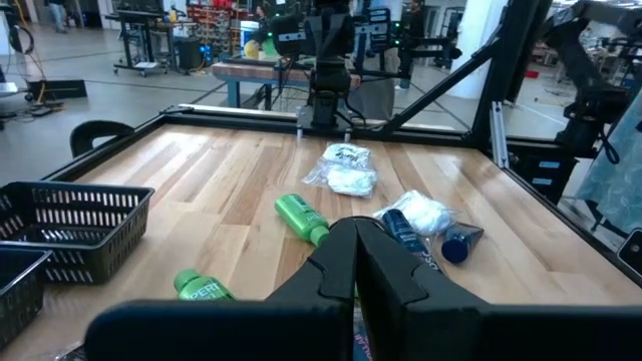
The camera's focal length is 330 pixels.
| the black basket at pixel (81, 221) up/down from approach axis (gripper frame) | 11cm down |
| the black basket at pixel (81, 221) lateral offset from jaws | 29cm to the left |
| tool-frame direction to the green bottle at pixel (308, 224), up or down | Down |
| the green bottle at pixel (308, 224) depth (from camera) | 38cm |
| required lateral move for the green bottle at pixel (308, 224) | Left |
